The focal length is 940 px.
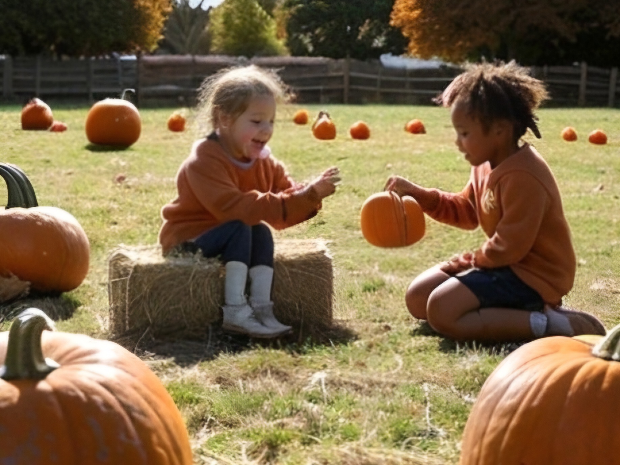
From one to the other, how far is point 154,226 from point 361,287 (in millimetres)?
2380

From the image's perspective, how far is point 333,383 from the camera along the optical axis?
3.90m

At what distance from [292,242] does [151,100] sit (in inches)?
912

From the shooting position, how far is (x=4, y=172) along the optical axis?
16.7 feet

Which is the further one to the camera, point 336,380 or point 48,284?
point 48,284

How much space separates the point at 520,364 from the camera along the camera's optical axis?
2615mm

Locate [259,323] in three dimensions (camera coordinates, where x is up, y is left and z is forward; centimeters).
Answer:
(-45, 25, 464)

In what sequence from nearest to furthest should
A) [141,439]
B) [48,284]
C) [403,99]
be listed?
[141,439] → [48,284] → [403,99]

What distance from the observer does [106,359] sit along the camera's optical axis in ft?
8.04

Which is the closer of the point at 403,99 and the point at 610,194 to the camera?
the point at 610,194

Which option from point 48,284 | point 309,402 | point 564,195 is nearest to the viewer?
point 309,402

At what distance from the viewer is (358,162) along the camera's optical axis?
37.1 feet

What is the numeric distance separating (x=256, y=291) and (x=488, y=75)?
1.56 metres

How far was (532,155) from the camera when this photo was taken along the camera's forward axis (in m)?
4.34

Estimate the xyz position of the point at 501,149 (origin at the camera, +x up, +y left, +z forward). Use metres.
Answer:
(0.39, -0.90, 4.39)

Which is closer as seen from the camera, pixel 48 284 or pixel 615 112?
pixel 48 284

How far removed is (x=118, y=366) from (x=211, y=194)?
2.34 metres

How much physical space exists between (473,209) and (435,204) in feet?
0.66

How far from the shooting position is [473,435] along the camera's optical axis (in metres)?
2.63

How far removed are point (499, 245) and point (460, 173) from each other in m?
6.12

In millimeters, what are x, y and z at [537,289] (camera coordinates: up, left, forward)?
(-269, -1073, 4430)

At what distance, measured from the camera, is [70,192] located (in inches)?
358

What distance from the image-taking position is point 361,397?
371 centimetres
